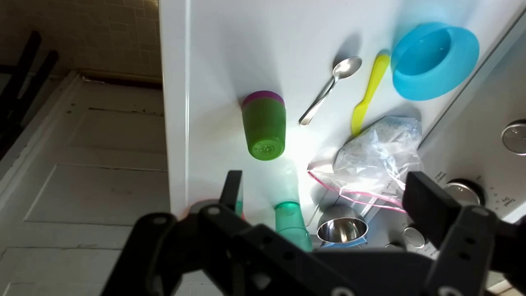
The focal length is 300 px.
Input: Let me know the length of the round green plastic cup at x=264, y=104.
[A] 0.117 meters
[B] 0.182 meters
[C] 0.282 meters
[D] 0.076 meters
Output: [A]
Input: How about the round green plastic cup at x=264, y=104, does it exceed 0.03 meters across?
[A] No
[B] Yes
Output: [B]
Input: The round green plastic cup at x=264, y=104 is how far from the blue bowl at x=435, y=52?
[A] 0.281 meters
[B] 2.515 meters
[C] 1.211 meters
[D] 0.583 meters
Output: [A]
